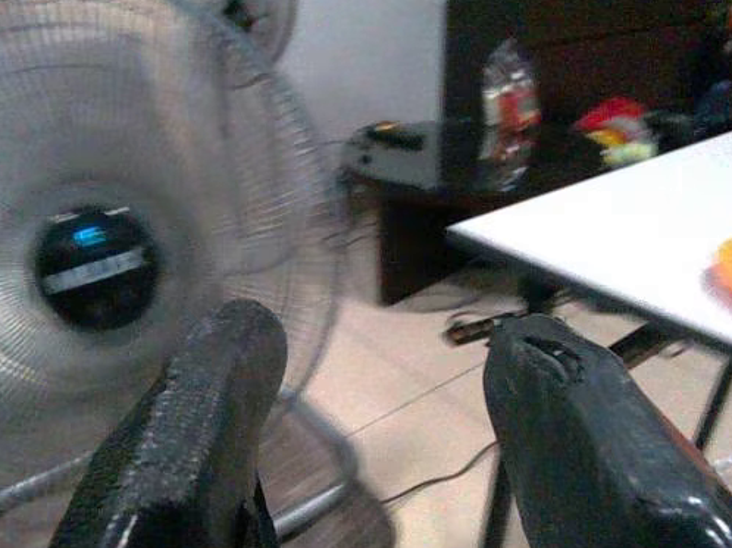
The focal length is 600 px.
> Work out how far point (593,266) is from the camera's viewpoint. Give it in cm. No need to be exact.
~49 centimeters
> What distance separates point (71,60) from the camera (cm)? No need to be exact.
~39 centimeters
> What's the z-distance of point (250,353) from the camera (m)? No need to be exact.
~0.08 meters
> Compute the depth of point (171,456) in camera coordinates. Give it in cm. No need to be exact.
~6 centimeters
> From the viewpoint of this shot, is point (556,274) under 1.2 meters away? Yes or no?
yes
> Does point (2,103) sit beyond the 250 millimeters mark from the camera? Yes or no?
yes
